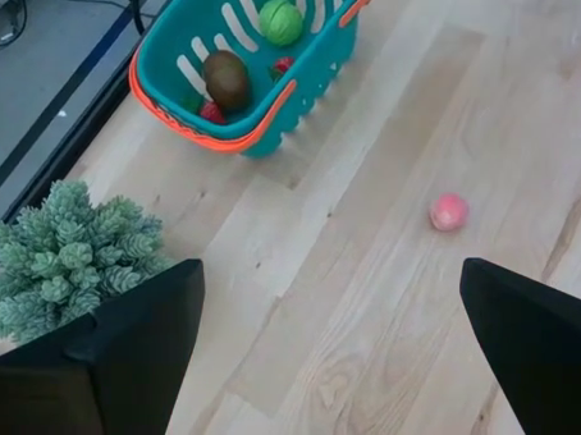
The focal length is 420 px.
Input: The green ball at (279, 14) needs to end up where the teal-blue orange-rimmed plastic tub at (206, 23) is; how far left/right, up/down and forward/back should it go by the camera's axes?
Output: Left 7.7 cm; down 1.4 cm; back 1.0 cm.
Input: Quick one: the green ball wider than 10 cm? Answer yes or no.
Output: No.
